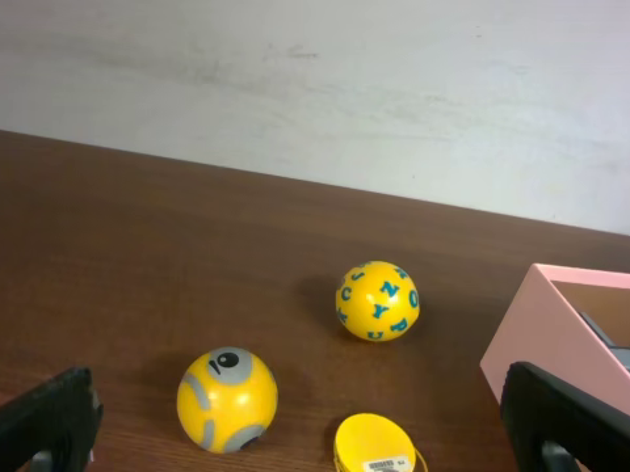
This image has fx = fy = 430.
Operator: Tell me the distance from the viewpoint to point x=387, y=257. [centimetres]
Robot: Point x=387, y=257 sits about 47.6 centimetres away.
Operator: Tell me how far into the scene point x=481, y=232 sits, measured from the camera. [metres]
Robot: The camera is 0.568 metres from point x=481, y=232.
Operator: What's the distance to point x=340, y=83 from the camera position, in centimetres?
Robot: About 55.7 centimetres from the camera.
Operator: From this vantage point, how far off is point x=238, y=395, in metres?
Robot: It's about 0.226 metres away.
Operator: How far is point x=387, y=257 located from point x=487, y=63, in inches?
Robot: The distance is about 11.2 inches.
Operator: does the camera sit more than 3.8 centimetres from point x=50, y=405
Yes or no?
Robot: yes
